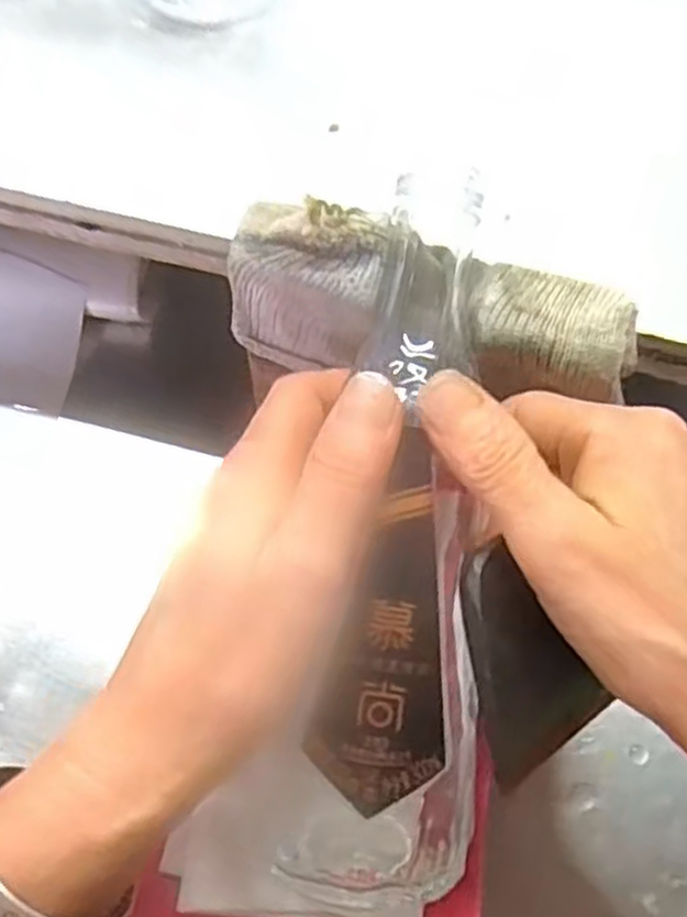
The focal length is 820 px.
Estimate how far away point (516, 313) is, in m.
0.243
